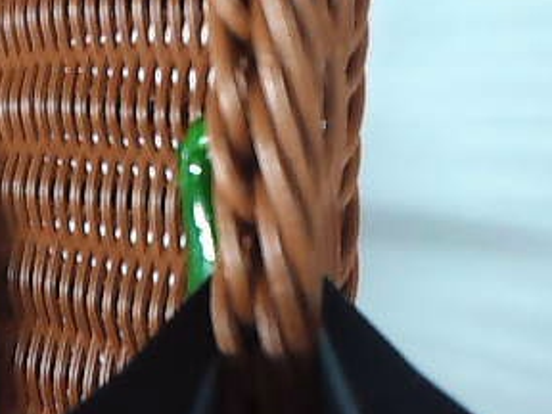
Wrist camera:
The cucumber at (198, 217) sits 16.7 cm from the camera.
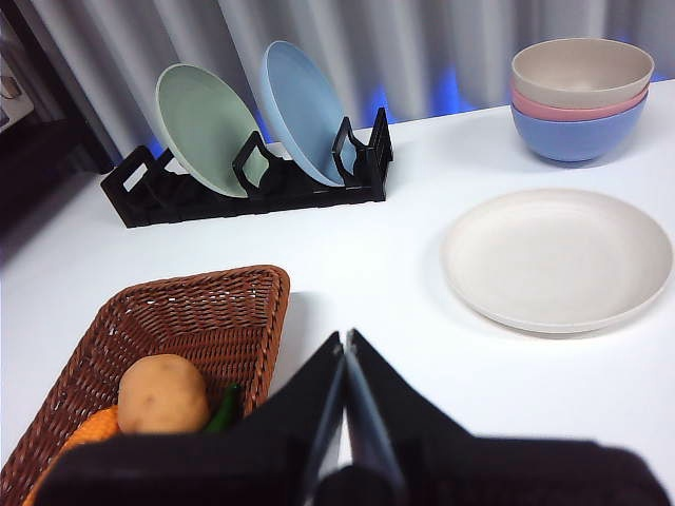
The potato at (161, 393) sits 35.6 cm from the camera.
